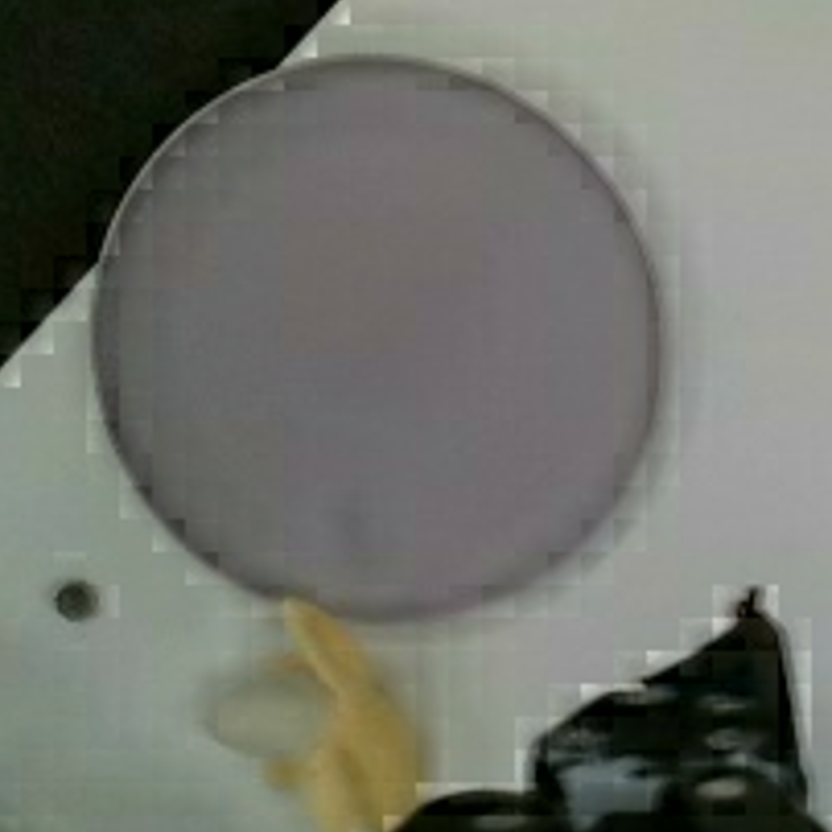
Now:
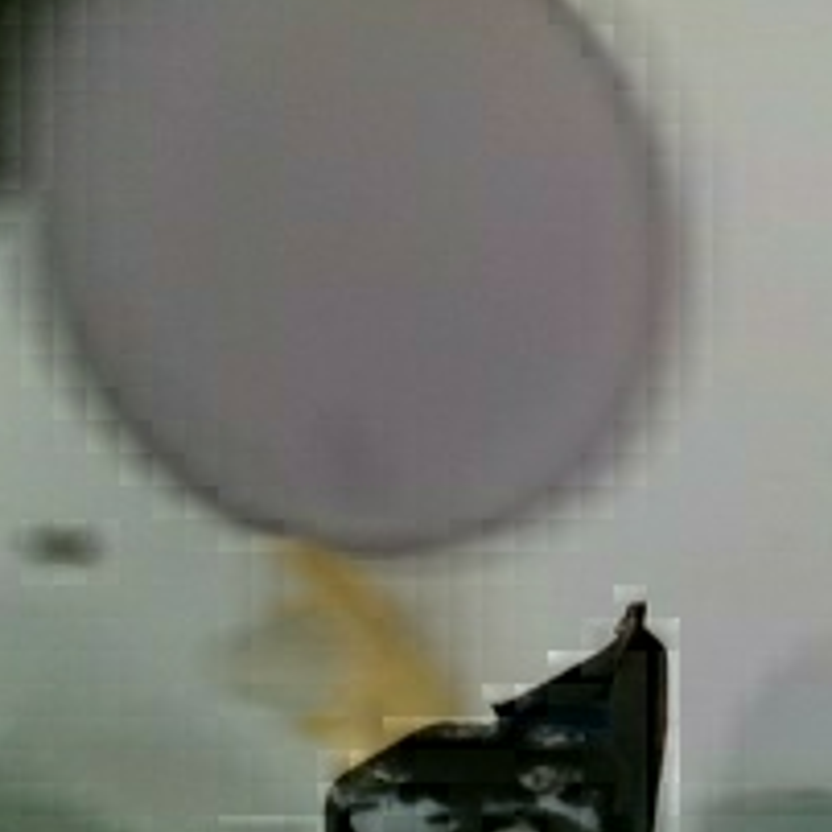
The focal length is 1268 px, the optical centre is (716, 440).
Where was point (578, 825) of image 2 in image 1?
on the gripper
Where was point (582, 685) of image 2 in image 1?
on the gripper
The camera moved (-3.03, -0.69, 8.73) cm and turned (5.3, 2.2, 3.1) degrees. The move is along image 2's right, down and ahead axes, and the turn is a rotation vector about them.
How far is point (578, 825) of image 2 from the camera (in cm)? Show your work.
Match in image 1: it moves with the camera, so can't triangulate
Estimated depth ≈ 10.5 cm
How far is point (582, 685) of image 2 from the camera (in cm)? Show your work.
Match in image 1: it moves with the camera, so can't triangulate
Estimated depth ≈ 13.8 cm
